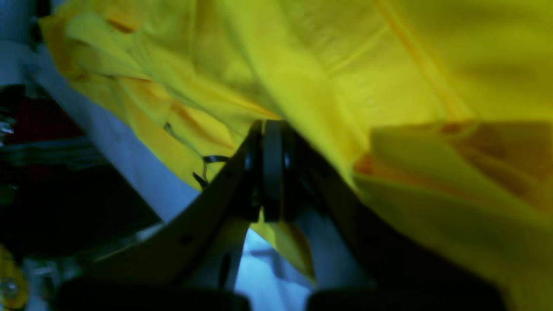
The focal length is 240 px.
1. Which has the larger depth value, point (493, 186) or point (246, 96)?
point (246, 96)
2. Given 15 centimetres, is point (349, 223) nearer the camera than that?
yes
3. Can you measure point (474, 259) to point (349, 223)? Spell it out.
four centimetres
